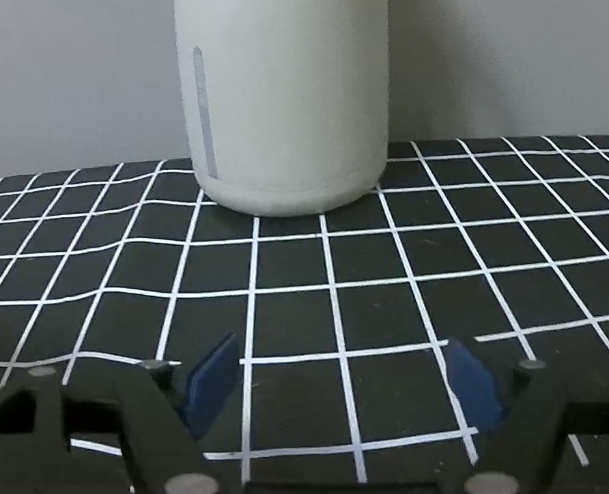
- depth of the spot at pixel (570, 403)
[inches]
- 3.0 in
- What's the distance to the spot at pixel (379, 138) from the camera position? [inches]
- 11.9 in
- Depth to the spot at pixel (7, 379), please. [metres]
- 0.199 m
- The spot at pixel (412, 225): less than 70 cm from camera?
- yes
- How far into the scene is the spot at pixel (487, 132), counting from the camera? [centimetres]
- 41.0 cm
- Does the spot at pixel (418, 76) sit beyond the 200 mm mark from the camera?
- yes
